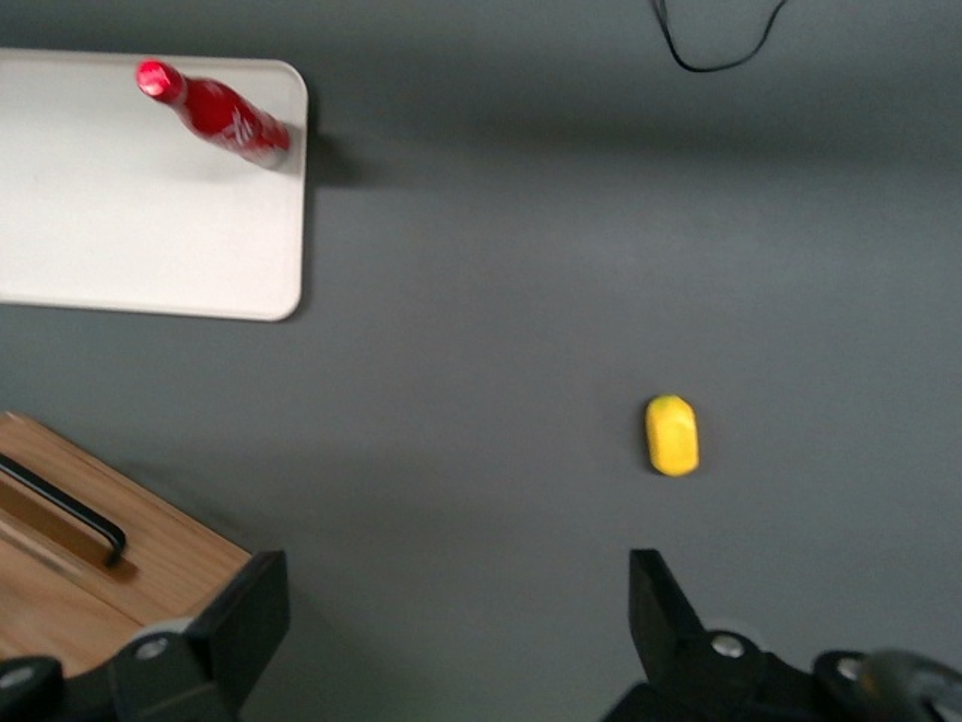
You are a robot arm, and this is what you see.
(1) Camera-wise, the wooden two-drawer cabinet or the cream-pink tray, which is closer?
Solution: the wooden two-drawer cabinet
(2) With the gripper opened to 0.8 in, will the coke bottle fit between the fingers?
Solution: no
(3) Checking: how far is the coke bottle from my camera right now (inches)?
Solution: around 19.0 in
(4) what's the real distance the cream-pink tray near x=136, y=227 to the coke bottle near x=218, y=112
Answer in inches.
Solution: around 8.8 in
